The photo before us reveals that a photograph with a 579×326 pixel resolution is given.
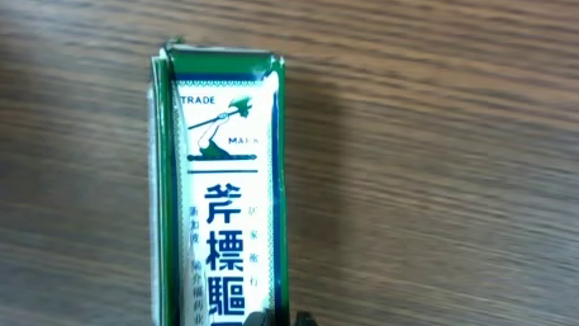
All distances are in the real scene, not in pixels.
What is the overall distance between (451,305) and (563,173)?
1.86 inches

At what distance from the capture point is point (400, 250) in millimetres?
116

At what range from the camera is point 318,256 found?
0.386 feet

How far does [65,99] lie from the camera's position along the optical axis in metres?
0.122

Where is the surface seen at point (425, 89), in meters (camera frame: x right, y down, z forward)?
(0.037, -0.020, 0.114)

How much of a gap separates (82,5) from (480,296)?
0.465 ft

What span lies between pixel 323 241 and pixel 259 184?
2.9 centimetres

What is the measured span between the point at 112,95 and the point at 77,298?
0.063 metres

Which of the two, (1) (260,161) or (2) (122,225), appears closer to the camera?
(1) (260,161)

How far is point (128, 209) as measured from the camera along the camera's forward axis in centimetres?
12.1

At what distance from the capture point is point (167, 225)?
104 mm

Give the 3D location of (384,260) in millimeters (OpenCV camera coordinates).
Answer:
(27, 28, 116)

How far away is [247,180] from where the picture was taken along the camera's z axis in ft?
0.333

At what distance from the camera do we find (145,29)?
11.9 centimetres

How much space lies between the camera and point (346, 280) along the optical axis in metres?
0.117

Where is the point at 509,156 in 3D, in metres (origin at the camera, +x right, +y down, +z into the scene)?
(0.060, -0.002, 0.113)

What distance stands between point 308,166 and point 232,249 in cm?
3.2

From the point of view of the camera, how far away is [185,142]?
102 millimetres

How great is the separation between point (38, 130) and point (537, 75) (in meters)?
0.144
